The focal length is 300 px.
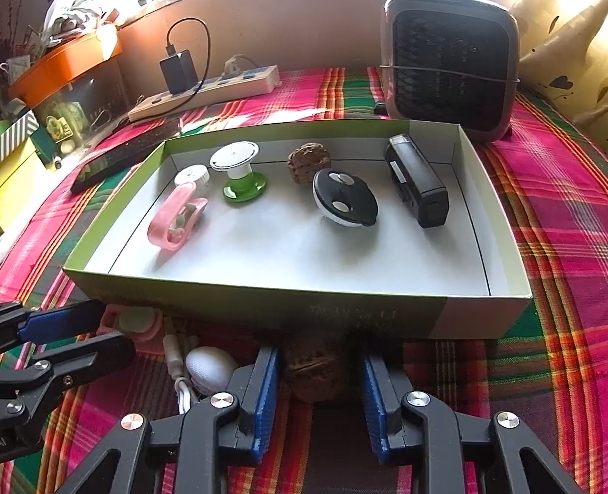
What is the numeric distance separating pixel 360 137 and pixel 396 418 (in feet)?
0.609

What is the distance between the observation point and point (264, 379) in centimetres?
8.7

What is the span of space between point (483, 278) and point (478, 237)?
0.089ft

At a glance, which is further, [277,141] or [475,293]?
[277,141]

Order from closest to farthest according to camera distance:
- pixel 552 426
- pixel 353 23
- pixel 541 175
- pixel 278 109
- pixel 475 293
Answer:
pixel 552 426
pixel 475 293
pixel 541 175
pixel 278 109
pixel 353 23

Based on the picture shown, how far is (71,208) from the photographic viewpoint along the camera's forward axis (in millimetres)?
272

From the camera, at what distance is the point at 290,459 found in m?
0.097

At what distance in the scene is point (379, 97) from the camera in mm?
323

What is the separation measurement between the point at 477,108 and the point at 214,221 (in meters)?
0.221

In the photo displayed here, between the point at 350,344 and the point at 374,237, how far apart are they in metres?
0.073

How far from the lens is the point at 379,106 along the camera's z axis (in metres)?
0.285

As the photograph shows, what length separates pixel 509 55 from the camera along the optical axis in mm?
156

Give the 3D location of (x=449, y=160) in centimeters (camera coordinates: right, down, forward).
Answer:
(10.8, -6.6, 20.2)

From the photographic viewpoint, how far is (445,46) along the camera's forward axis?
0.176 meters

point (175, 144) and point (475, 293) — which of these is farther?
point (175, 144)

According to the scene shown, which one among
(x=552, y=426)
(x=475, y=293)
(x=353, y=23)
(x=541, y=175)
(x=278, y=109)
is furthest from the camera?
(x=353, y=23)

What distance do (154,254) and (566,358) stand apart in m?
0.248

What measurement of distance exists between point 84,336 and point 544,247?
293mm

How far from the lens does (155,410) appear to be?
11.7cm

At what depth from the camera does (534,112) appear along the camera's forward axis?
28.7cm

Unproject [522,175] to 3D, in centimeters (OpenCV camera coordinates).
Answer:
(17.5, -6.1, 19.2)

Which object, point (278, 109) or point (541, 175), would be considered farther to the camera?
point (278, 109)

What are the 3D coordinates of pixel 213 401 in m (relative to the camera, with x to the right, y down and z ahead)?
(-0.026, 0.044, 0.076)
